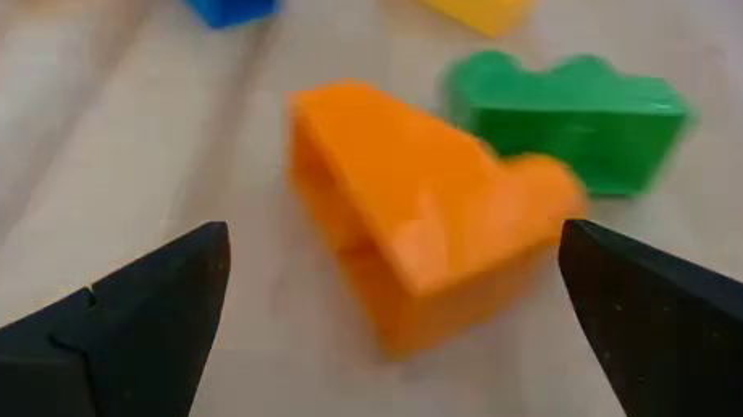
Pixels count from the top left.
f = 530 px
left/right distance from the fingertips to the orange brick at (423, 207)
Give it in cm. -> Looks like 0.7 centimetres to the right.
What's the remaining forward stroke to the green brick at (567, 115) (cm)? -> Looks like 3.9 centimetres.
For alignment with the green brick at (567, 115), is a rightward move of the end effector required? Write 1 for yes and 0 for no. -> 1
